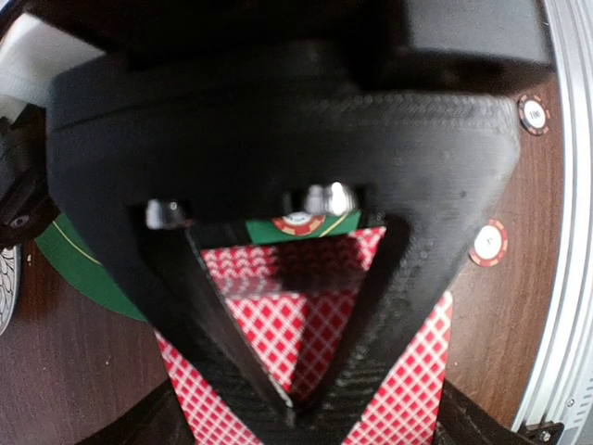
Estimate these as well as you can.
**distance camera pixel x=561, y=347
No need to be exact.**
22 cm

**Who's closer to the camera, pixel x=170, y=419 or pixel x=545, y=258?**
pixel x=170, y=419

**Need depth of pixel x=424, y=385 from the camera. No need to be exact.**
6 cm

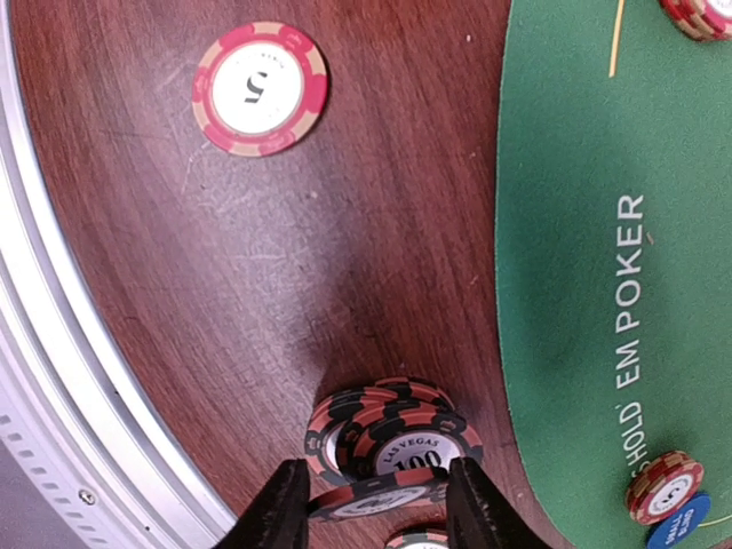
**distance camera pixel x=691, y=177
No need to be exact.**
10 cm

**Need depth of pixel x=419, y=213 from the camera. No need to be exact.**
11 cm

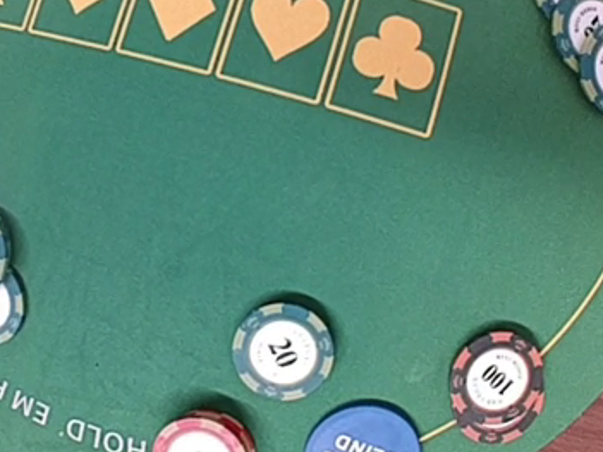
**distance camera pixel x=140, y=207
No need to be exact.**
23 cm

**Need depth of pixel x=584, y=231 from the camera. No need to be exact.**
22 cm

